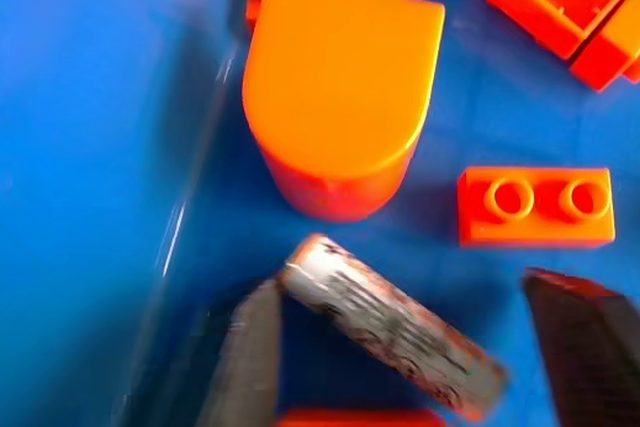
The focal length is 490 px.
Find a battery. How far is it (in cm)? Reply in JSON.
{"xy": [398, 331], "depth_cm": 9.8}
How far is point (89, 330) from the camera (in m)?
0.082
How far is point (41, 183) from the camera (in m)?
0.074
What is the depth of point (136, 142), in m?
0.091
